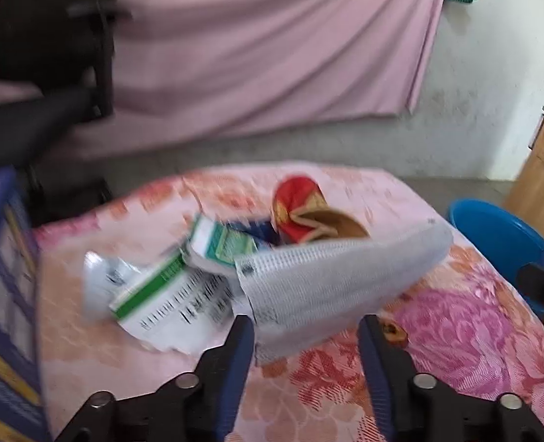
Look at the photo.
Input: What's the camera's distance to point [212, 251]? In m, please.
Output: Depth: 0.142 metres.
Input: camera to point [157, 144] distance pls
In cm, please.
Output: The camera is 95.9 centimetres from point [157, 144].
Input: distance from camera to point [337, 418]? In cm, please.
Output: Approximately 11.8 centimetres.
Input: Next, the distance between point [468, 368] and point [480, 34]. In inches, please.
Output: Just about 69.5 inches.
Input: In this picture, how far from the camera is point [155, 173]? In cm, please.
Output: Roughly 109.6 centimetres.
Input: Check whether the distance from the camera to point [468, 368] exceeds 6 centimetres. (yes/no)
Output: Yes.
